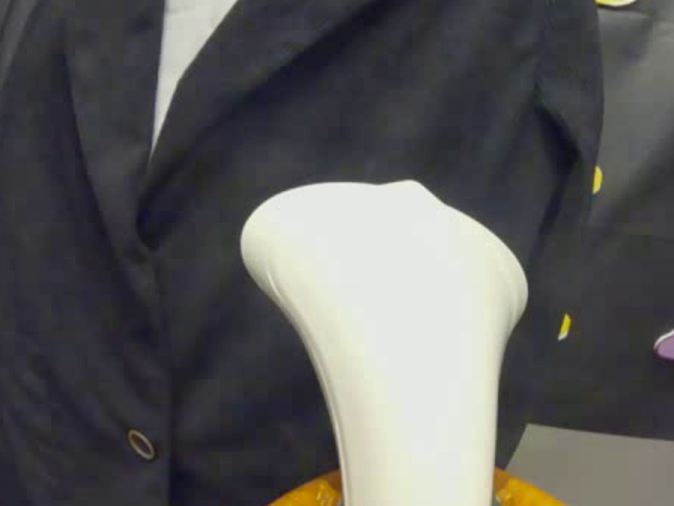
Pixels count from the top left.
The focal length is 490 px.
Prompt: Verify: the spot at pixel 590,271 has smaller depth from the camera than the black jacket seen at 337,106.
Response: no

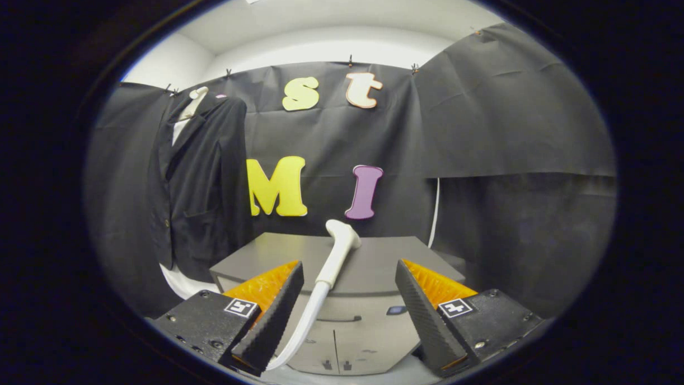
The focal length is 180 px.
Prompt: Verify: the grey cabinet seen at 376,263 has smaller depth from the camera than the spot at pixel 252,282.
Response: no

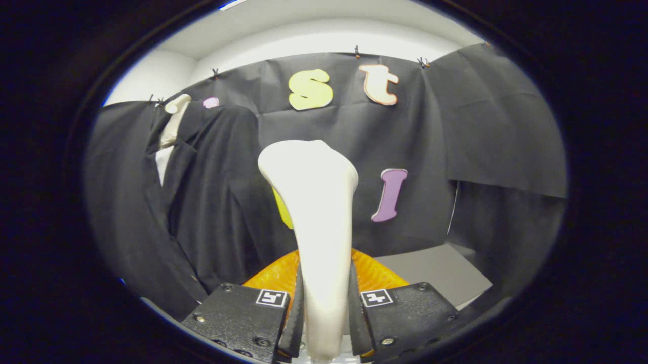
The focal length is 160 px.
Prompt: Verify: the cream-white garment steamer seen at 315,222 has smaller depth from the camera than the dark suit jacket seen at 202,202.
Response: yes

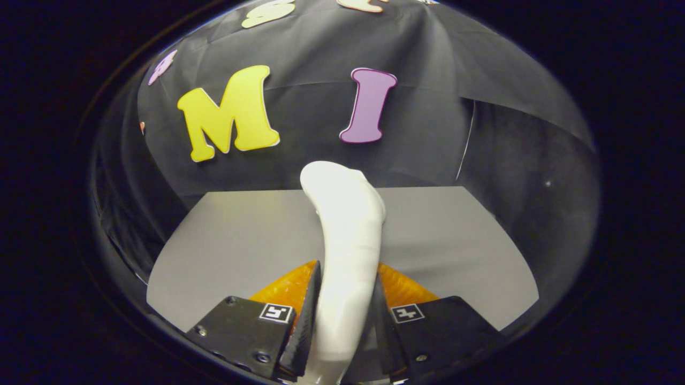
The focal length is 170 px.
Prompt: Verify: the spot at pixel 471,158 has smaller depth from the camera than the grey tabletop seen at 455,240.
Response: no

